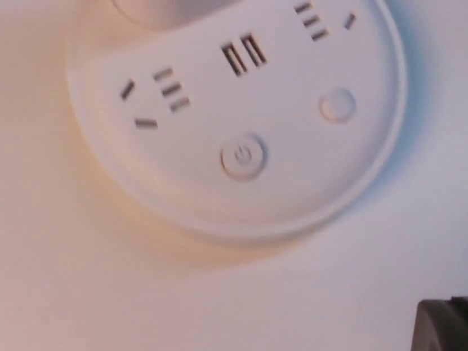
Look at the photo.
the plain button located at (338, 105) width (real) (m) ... 0.014
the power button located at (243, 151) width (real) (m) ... 0.016
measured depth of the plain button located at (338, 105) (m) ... 0.196
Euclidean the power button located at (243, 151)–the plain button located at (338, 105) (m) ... 0.042
